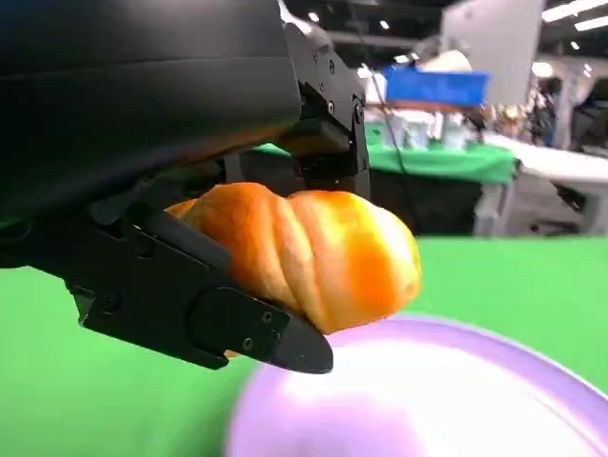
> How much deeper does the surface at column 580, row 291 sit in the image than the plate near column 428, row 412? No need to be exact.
Approximately 170 mm.
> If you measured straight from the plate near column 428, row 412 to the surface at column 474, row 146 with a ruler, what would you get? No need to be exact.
Approximately 779 mm.
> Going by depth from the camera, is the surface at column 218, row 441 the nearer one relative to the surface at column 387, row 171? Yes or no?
Yes.
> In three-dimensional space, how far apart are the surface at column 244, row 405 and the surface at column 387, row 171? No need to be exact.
Approximately 684 mm.
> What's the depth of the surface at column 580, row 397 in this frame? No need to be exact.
Approximately 203 mm.
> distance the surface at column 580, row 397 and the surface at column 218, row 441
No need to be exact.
Approximately 197 mm.
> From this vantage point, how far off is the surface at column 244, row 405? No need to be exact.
Approximately 180 mm.
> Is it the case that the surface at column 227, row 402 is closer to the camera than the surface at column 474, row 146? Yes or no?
Yes.
